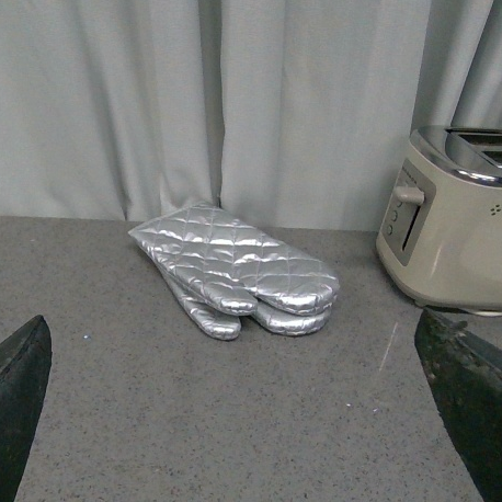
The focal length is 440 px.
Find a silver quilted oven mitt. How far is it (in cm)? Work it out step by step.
Position in the image: (217, 261)
Edges: (133, 229), (321, 327)
Span in pixels = sqrt((321 - 133)^2 + (327 - 229)^2) = 212 px
Physical span: about 28.1 cm
Depth = focal length * physical span / span in pixels = 440 * 28.1 / 212 = 58.3 cm
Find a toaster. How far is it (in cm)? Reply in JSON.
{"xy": [456, 243], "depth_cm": 48.0}
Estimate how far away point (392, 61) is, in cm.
55.4
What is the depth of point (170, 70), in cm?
56.5
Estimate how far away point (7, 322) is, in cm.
50.4
